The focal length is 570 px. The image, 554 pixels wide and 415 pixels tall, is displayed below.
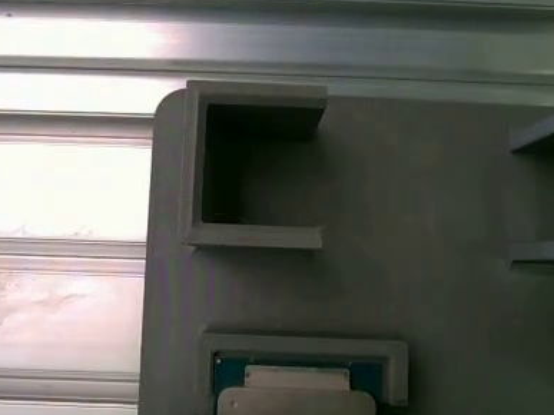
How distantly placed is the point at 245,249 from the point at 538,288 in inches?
3.46

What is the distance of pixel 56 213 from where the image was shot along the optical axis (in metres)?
0.173

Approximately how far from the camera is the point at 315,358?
155 mm

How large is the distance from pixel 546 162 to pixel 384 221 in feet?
0.172

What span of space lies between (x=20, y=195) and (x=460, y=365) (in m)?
0.142

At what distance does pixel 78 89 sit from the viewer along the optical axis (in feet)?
0.581

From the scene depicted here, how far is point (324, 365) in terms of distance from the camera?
15.5 centimetres

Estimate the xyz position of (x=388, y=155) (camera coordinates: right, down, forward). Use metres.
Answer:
(0.033, -0.016, 0.172)

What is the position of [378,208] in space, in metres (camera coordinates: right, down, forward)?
(0.030, 0.000, 0.170)

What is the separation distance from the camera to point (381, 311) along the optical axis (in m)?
0.167

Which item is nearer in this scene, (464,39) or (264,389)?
(264,389)

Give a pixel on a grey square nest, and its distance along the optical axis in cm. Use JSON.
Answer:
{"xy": [304, 347], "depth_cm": 15.6}

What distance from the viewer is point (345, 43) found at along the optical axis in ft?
0.598

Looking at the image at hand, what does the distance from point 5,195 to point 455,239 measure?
5.44 inches

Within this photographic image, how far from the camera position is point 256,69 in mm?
180

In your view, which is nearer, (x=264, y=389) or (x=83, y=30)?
(x=264, y=389)

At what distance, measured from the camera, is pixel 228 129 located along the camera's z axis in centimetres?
15.7
